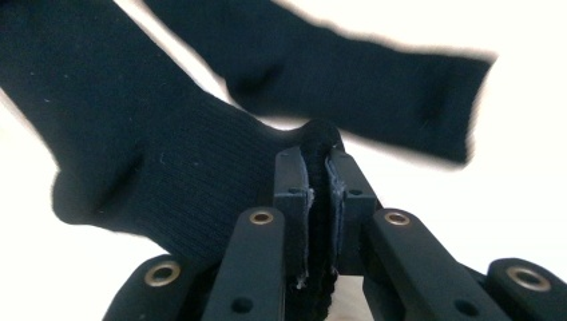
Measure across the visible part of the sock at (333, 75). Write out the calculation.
Actual size: about 18.7 cm
Edges: (181, 37), (470, 110)
Size in the image = sqrt((470 - 181)^2 + (110 - 37)^2) = 298 px
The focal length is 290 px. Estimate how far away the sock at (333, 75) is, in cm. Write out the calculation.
Depth = focal length * actual size / size in the image = 290 * 18.7 / 298 = 18.2 cm
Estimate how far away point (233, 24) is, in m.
0.201
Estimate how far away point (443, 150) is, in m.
0.153
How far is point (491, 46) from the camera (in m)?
0.186
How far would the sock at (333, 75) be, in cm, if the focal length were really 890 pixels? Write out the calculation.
Depth = focal length * actual size / size in the image = 890 * 18.7 / 298 = 55.8 cm
